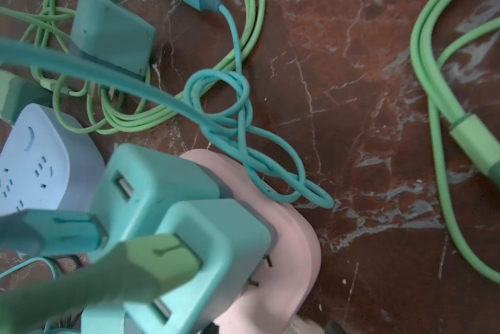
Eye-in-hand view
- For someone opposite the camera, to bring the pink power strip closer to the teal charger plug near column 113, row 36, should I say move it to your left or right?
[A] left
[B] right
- [B] right
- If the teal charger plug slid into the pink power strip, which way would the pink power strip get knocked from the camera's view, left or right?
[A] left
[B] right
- [B] right
